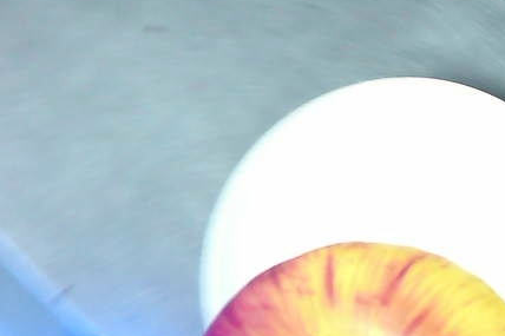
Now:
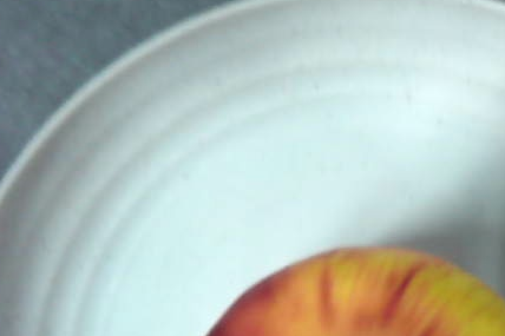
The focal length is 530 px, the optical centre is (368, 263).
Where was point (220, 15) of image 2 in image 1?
[367, 87]
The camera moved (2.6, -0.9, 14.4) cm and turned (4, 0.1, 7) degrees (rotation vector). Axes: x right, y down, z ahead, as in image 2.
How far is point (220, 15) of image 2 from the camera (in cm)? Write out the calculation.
Same point in image 1: (367, 87)
Lens distortion: small
Corrected for the turn = (367, 87) rotated by (-4, -0.1, -7) degrees = (347, 129)
Disparity in x = 347 - 220 = 127 px
Pixels from centre = 347 - 368 = -21 px
Depth = (focal length * move right - pixels from centre * move ahead) / disparity = (530 * 2.6 - (-21) * 14.4) / 127 = (1378 - (-302.4)) / 127 = 1680.4 / 127 = 13.2 cm
